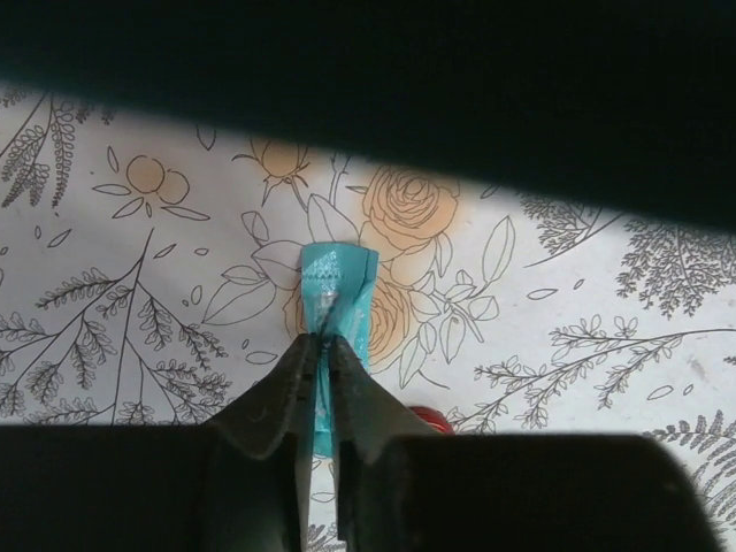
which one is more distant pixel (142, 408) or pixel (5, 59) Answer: Pixel (142, 408).
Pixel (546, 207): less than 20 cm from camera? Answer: Yes.
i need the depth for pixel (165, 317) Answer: Roughly 14.8 cm.
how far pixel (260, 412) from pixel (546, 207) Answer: Roughly 10.2 cm.
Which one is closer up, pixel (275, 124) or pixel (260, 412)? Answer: Pixel (260, 412).
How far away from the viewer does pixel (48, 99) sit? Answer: Roughly 12.2 cm.
